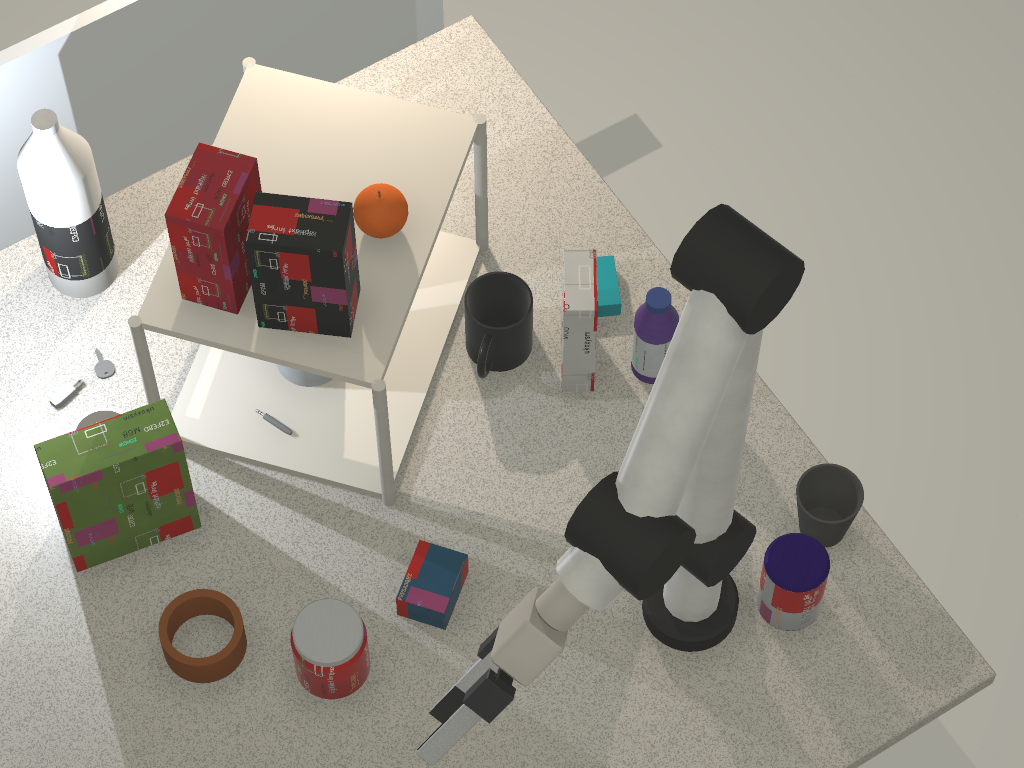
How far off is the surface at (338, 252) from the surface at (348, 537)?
The real-world distance between the surface at (348, 537) and the surface at (338, 252) is approximately 0.45 m.
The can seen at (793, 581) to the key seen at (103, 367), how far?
Straight-line distance, the can seen at (793, 581) to the key seen at (103, 367): 0.88 m.
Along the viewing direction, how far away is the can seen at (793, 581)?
Along the camera's viewing axis, the can seen at (793, 581) is 2.86 m out.
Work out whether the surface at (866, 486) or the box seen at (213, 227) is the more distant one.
As for the surface at (866, 486) and the box seen at (213, 227), the farther away is the surface at (866, 486).
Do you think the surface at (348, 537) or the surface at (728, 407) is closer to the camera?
Looking at the surface at (348, 537) and the surface at (728, 407), what sits nearer the lens is the surface at (728, 407).
